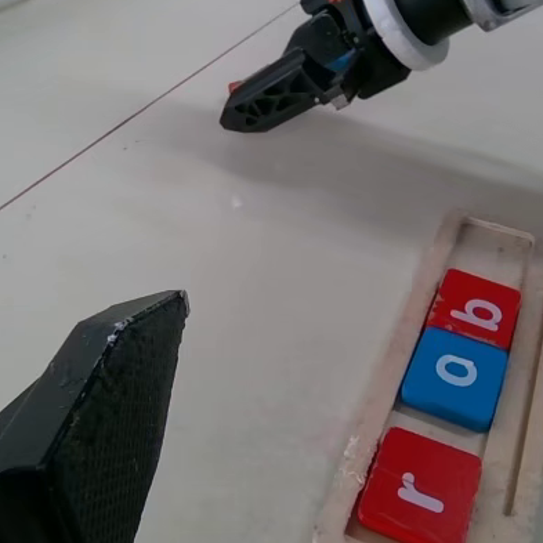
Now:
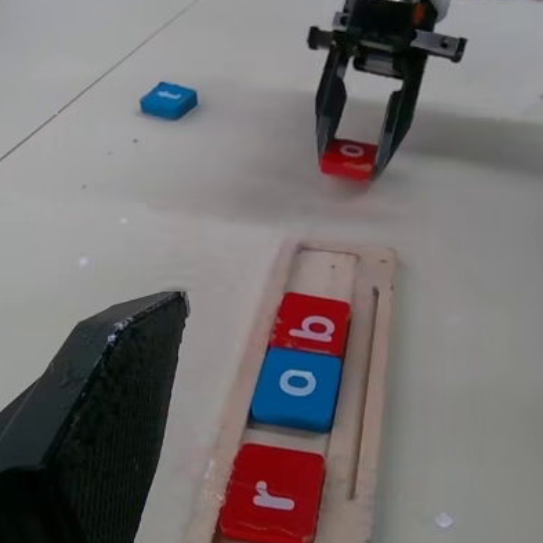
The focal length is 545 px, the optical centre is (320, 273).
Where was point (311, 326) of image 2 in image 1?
[475, 310]
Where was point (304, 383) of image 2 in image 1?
[463, 372]
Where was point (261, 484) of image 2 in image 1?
[408, 476]
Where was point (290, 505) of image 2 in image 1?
[439, 506]
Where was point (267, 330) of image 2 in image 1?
[423, 308]
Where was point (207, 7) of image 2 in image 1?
out of view
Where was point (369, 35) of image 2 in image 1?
moved
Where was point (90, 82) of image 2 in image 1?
[258, 31]
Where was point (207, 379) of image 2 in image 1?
[355, 348]
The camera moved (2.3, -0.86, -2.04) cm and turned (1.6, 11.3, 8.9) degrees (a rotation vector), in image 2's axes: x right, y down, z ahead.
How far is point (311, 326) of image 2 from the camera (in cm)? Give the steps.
Same point in image 1: (475, 310)
Lens distortion: small
Corrected for the turn = (475, 310) rotated by (-1.6, -11.3, -8.9) degrees = (369, 308)
Parallax in x = 369 - 311 = 58 px
Pixels from centre = 369 - 320 = 49 px
Depth = (focal length * move right - pixels from centre * move ahead) / parallax = (545 * 2.3 - 49 * (-2.04)) / 58 = (1253.5 - (-99.96)) / 58 = 1353.46 / 58 = 23.3 cm
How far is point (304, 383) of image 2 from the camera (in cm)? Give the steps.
Same point in image 1: (463, 372)
Lens distortion: small
Corrected for the turn = (463, 372) rotated by (-1.6, -11.3, -8.9) degrees = (367, 370)
Parallax in x = 367 - 304 = 63 px
Pixels from centre = 367 - 320 = 47 px
Depth = (focal length * move right - pixels from centre * move ahead) / parallax = (545 * 2.3 - 47 * (-2.04)) / 63 = (1253.5 - (-95.88)) / 63 = 1349.38 / 63 = 21.4 cm
